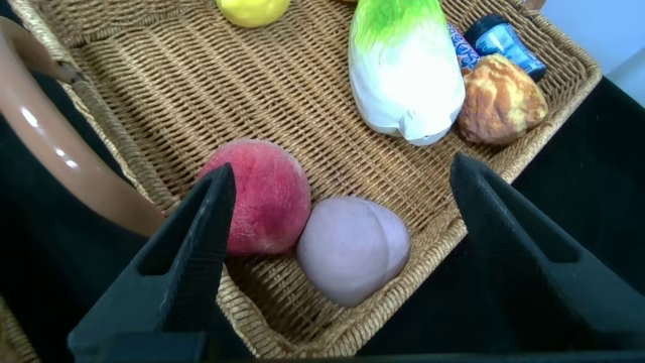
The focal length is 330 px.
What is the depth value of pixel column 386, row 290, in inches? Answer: 6.2
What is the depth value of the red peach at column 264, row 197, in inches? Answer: 6.3
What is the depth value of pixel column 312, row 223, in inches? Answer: 7.6
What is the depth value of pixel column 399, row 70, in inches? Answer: 8.8
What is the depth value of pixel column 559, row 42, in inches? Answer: 12.8
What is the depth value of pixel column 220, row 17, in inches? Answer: 11.5
